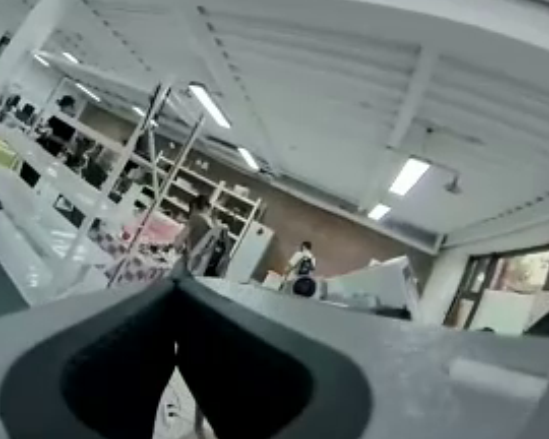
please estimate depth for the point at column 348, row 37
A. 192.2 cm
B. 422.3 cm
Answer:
A. 192.2 cm
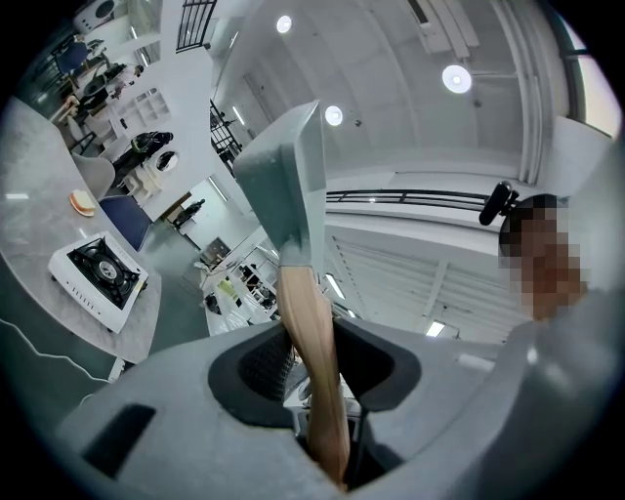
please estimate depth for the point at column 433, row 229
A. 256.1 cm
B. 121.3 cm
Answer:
B. 121.3 cm
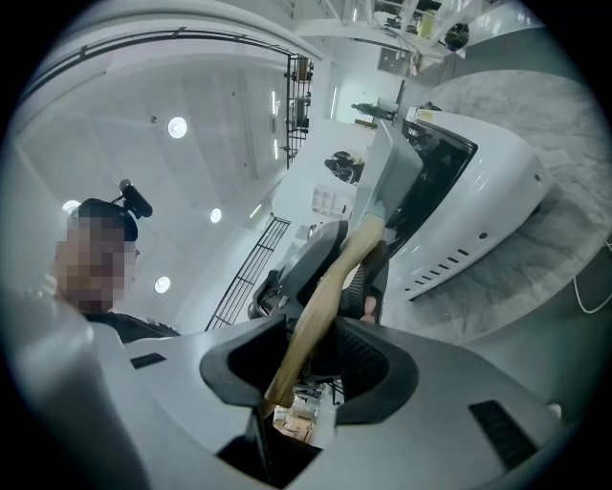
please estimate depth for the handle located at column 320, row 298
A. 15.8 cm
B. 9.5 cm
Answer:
B. 9.5 cm
